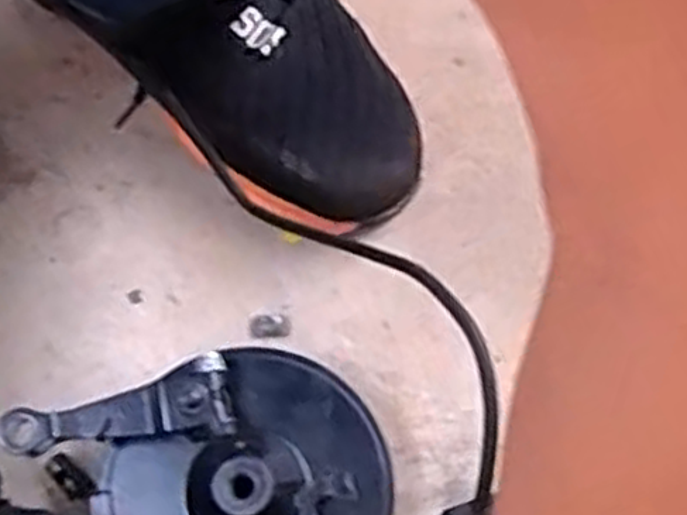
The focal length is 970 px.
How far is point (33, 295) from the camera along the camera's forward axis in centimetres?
48.3

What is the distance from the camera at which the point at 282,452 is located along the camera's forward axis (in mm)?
423

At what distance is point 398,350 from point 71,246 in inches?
6.84

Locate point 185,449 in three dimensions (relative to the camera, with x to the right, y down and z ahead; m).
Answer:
(-0.069, 0.084, 0.422)

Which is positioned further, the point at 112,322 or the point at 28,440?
the point at 112,322

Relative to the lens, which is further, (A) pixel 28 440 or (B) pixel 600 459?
(A) pixel 28 440

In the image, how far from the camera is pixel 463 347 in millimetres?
477

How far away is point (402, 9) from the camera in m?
0.532

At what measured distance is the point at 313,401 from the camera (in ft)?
1.423

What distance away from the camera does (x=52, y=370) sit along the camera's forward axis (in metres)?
0.472

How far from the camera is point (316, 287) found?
0.488m

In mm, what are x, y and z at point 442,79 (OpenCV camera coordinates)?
(52, -94, 521)

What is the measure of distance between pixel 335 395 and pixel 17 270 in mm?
178

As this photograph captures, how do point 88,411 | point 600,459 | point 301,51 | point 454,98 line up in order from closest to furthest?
point 600,459
point 88,411
point 301,51
point 454,98

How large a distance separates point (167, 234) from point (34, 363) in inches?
3.59

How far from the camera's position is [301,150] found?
451 millimetres

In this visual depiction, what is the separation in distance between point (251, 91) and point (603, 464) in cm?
32.5

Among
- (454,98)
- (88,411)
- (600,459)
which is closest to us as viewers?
(600,459)

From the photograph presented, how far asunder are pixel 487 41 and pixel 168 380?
0.816 ft

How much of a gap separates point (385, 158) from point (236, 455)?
6.03 inches

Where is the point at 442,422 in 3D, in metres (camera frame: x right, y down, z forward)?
(0.048, 0.080, 0.467)

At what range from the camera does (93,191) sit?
503mm

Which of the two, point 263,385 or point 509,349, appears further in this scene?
point 509,349
